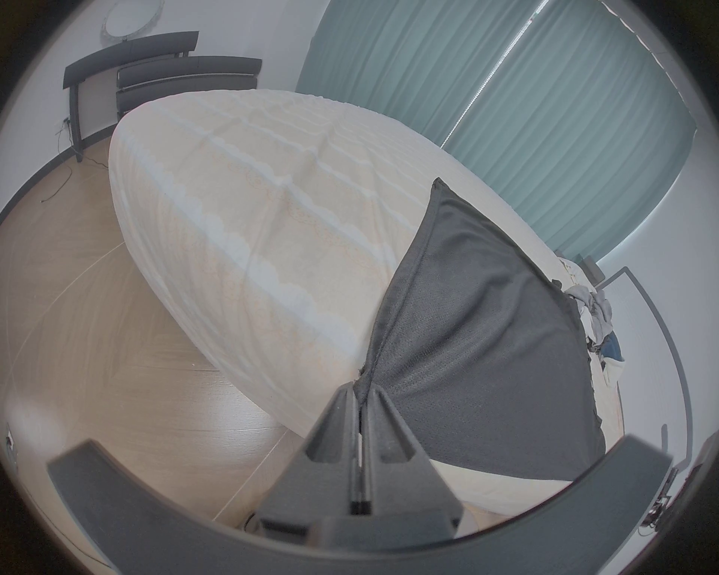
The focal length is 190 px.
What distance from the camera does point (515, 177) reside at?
111.3 centimetres

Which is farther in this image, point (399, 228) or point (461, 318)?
point (399, 228)

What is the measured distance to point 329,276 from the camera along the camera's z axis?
0.125m

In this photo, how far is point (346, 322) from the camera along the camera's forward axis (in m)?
0.114

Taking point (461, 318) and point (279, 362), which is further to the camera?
point (461, 318)

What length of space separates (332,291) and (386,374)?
5.9cm

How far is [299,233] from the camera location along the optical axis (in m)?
0.133

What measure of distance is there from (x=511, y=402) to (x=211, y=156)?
365 millimetres

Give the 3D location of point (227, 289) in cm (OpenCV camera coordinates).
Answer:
(-8.2, 0.1, 10.8)

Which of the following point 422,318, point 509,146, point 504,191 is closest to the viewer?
point 422,318

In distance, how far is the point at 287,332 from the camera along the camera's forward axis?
0.106m

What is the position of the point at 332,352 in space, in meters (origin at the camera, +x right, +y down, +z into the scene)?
(-0.015, 0.037, 0.106)

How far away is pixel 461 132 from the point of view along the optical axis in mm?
1136

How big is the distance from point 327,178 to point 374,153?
0.594 feet

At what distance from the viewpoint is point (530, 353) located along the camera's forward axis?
0.560 feet

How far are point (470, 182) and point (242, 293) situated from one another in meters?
0.846

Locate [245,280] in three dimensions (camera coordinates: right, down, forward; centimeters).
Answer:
(-6.8, -0.4, 10.8)

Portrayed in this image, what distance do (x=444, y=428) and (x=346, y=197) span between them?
0.686ft

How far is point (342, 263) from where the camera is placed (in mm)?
134

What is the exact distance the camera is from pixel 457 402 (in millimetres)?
114

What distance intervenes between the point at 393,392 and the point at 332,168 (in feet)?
0.760

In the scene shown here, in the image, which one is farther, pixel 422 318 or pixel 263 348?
pixel 422 318

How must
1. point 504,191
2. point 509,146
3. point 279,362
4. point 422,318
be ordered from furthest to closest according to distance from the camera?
point 504,191, point 509,146, point 422,318, point 279,362
